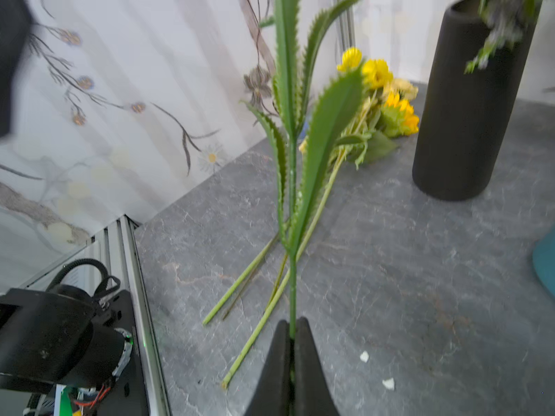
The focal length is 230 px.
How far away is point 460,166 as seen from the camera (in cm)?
26.9

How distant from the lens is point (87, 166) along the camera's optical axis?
19.81 inches

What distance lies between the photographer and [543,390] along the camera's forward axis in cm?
19.5

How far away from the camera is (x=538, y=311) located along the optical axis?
22.6cm

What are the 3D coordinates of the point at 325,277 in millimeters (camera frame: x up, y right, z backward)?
(-89, 67, -324)

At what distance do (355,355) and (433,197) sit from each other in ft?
0.788

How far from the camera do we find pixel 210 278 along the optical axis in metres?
0.390

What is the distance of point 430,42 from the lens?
487 mm

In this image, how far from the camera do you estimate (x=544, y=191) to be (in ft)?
0.972

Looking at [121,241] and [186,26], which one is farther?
[121,241]

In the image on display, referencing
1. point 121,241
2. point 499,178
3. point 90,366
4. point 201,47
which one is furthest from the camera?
point 121,241

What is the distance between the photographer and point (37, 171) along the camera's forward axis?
1.536 ft

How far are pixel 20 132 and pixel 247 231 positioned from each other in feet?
1.402

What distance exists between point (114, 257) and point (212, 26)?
491 millimetres

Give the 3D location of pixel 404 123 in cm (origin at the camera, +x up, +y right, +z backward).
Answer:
(14.5, 23.6, -41.7)

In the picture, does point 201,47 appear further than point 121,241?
No

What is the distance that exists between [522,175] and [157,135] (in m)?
0.672

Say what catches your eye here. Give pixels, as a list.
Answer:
- green stem (292,281)
